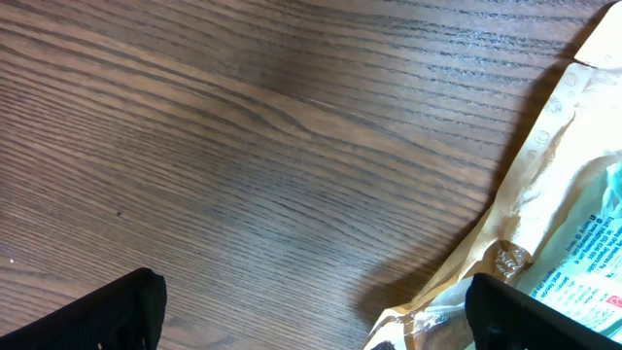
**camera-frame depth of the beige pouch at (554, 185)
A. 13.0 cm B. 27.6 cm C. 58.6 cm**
A. 13.0 cm

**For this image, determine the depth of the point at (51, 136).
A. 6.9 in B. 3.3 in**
A. 6.9 in

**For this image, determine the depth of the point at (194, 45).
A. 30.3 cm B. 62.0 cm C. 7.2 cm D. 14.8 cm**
D. 14.8 cm

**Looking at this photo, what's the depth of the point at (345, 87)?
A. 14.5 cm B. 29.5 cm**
A. 14.5 cm

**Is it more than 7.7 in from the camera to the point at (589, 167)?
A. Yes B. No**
B. No

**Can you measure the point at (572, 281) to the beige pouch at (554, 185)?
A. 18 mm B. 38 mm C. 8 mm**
B. 38 mm

